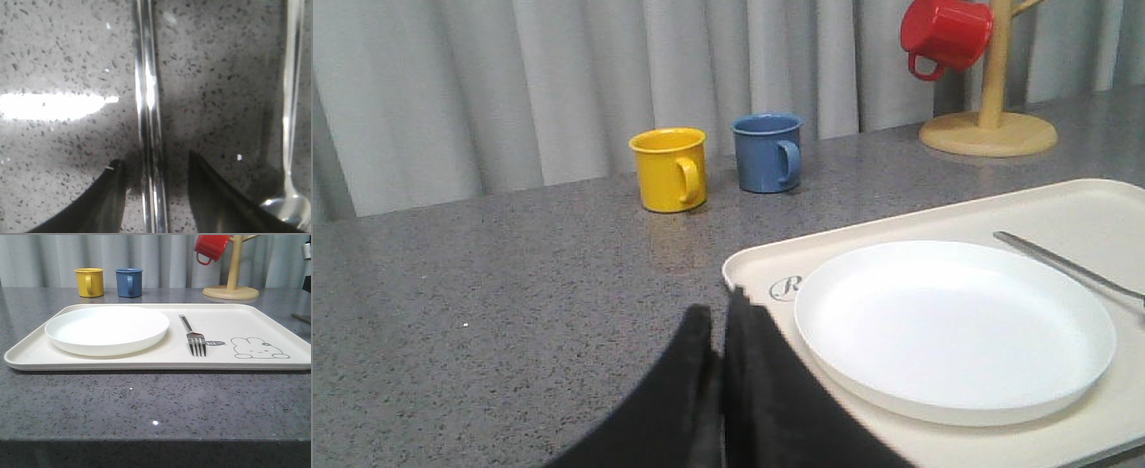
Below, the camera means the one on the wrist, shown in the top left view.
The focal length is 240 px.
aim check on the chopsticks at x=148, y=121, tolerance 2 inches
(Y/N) Y
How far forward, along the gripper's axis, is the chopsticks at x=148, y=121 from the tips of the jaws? About 1.3 centimeters
